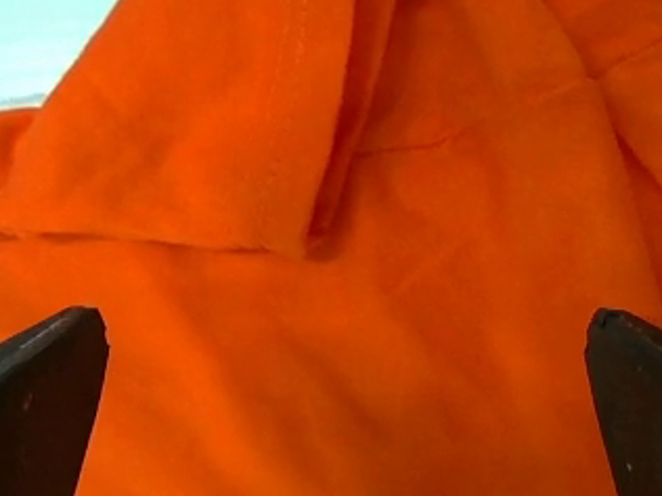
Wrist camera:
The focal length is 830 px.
**distance camera the point at (489, 120)
Give it in cm.**
Approximately 19.2 centimetres.

**distance camera the point at (147, 377)
Give it in cm.**
Approximately 21.4 centimetres.

**distance camera the point at (570, 80)
Give it in cm.**
Approximately 18.2 centimetres.

**distance camera the point at (367, 352)
Give it in cm.**
Approximately 20.0 centimetres.

**distance camera the point at (160, 444)
Give it in cm.**
Approximately 21.3 centimetres.

**distance camera the point at (503, 459)
Give it in cm.**
Approximately 19.3 centimetres.

**What distance separates the point at (503, 459) from the point at (367, 352) in cm?**
My estimate is 4.0 centimetres.

**Camera distance of the point at (21, 283) in cm?**
About 22.3 centimetres.

